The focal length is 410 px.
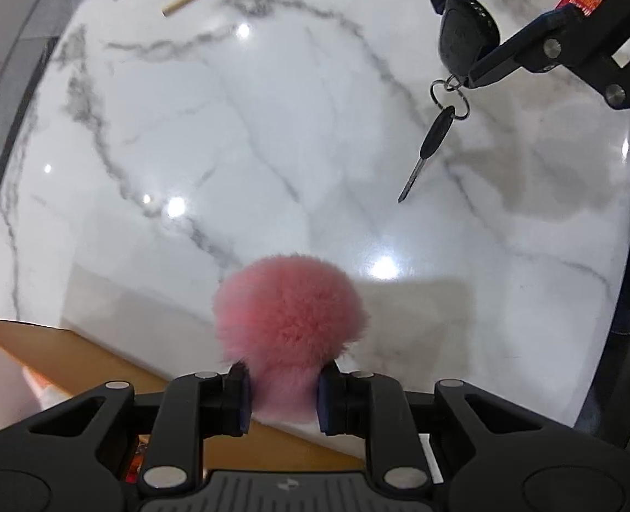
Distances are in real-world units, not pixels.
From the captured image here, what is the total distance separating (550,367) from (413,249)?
0.430 feet

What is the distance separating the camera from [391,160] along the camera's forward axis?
0.906 feet

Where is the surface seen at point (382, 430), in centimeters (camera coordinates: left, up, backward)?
(-1.4, -3.6, -7.9)

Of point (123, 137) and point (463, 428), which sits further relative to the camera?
point (123, 137)

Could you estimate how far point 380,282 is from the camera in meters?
0.272

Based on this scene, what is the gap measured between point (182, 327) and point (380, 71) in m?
0.243

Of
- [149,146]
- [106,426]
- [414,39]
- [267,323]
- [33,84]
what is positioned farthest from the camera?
[33,84]

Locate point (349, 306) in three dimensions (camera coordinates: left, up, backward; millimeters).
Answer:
(-11, -17, -135)

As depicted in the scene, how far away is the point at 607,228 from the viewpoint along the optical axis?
0.801 feet

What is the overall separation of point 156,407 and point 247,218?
208mm

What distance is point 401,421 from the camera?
83mm

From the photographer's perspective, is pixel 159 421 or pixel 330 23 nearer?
pixel 159 421

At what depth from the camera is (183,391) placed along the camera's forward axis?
0.315 ft

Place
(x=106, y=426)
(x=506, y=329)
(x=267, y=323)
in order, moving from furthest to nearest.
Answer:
(x=506, y=329)
(x=267, y=323)
(x=106, y=426)

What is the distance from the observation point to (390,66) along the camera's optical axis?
0.280 meters

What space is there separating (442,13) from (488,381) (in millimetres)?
225

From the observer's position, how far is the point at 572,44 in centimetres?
10.1

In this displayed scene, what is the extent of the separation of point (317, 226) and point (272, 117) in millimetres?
90

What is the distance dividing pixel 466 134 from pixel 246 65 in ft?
0.585

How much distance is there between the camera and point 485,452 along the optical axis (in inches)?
2.49

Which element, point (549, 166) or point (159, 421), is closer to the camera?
point (159, 421)

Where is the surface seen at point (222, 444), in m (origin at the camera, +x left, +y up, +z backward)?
(0.049, -0.103, -0.202)

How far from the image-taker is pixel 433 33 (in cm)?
27.6
